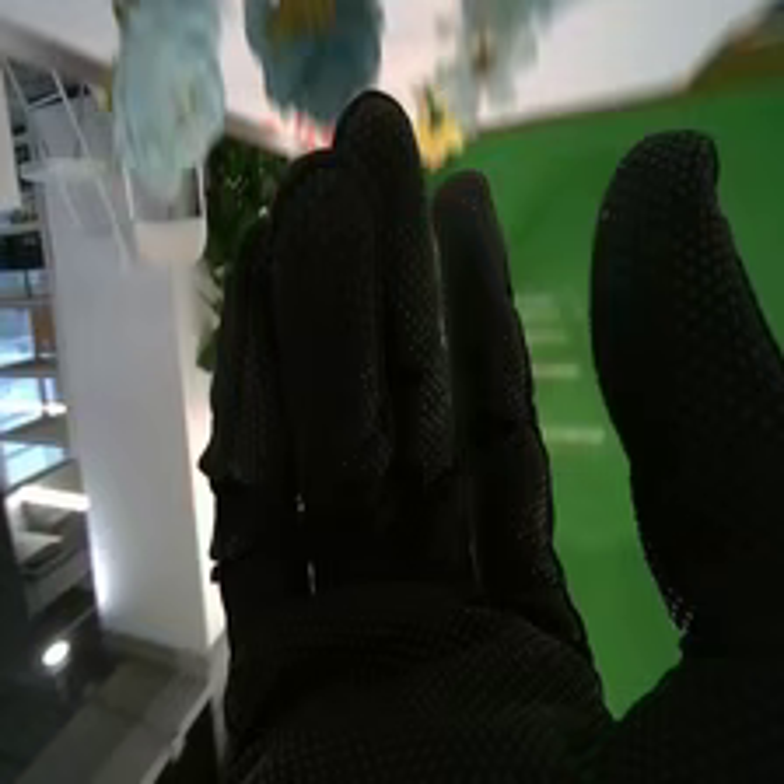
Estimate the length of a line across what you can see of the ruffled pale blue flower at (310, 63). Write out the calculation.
True span ≈ 3.9 cm
Endpoints: (264, 63), (379, 63)
Apparent span = 379 - 264 = 115 px
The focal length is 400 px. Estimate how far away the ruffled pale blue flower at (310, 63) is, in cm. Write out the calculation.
Depth = focal length · true span / apparent span = 400 · 3.9 / 115 = 13.6 cm
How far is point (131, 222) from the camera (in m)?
2.40
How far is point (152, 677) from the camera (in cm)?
291.9
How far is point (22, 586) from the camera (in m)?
3.41
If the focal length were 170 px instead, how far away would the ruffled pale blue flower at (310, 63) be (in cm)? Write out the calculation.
Depth = focal length · true span / apparent span = 170 · 3.9 / 115 = 5.8 cm
